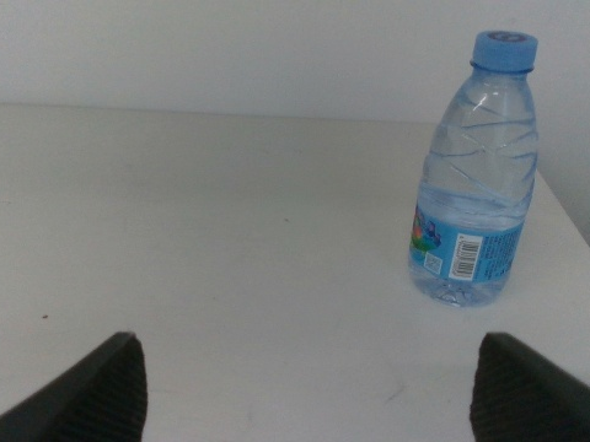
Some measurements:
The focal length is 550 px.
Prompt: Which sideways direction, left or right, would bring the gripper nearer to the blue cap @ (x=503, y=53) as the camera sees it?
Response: Right.

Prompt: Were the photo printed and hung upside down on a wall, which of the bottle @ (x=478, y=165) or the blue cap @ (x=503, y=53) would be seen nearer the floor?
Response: The blue cap.

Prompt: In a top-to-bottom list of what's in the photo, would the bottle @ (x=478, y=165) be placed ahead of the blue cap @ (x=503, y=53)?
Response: No.

